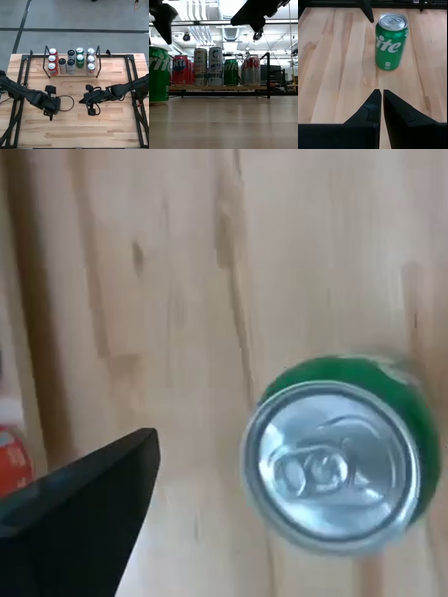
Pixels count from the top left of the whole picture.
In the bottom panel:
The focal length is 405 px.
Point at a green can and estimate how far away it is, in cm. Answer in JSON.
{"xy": [341, 459], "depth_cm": 11.6}
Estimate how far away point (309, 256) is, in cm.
23.6
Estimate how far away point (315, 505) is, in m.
0.12
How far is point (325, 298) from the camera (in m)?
0.24
